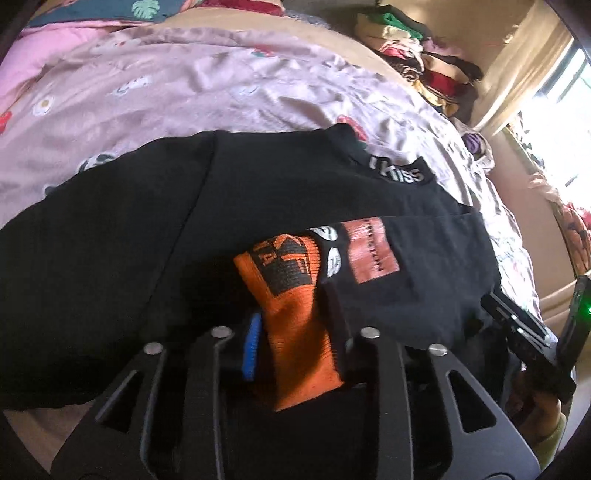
Operator: I need to know: is the black garment at (155, 236) nearer the camera than pixel (470, 318) is? Yes or no?
Robot: yes
Operator: depth from camera for the spot at (155, 89)
In millimeters, please. Leave out the unit.
Robot: 173
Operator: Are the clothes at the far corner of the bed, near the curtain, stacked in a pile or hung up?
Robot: stacked in a pile
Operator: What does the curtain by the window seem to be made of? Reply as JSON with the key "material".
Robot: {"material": "fabric"}
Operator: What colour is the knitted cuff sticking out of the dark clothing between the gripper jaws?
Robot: orange
